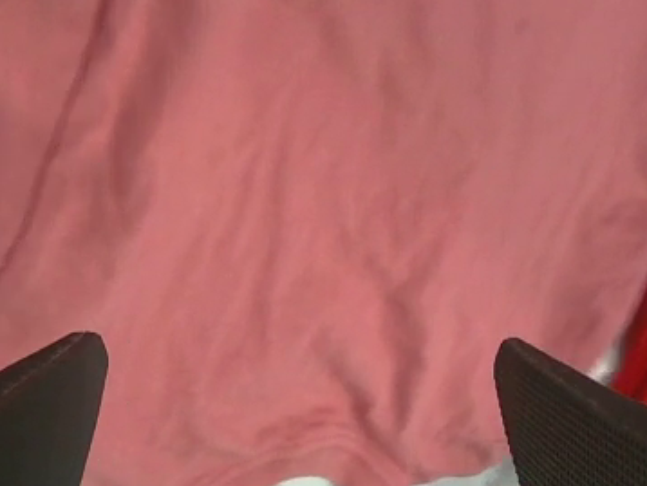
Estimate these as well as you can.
is point (635,277) behind point (566,183) depth-wise
Reply YES or NO.
Answer:
YES.
Determine whether point (194,53) is positioned farther from the camera than point (188,382). Reply YES or NO.
Answer:
NO.
Depth-wise, which is further back, point (225,454) or point (11,403)?
Answer:
Point (225,454).
